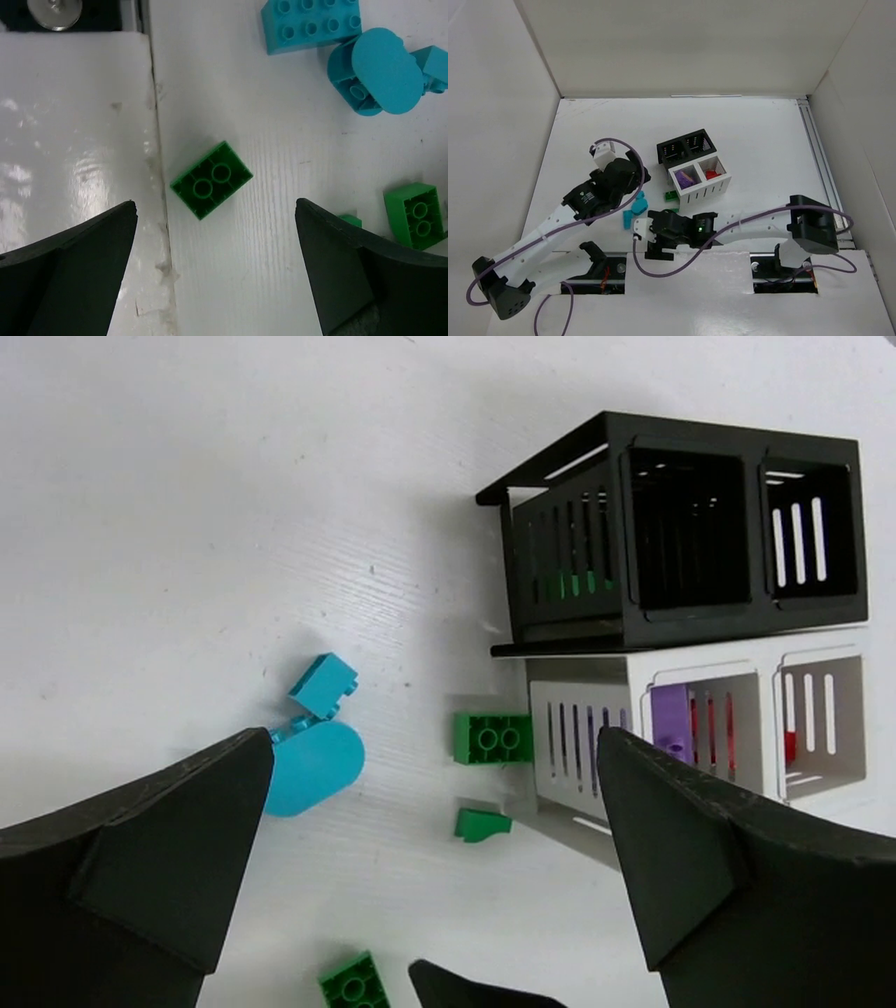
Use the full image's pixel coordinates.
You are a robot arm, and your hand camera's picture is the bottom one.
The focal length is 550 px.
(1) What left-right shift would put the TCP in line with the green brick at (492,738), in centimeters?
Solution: right: 3.1
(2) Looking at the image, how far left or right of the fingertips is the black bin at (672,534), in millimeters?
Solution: right: 139
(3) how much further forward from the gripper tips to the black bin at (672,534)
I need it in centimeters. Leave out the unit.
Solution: 19.2
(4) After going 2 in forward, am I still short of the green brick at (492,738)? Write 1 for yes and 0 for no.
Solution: 1
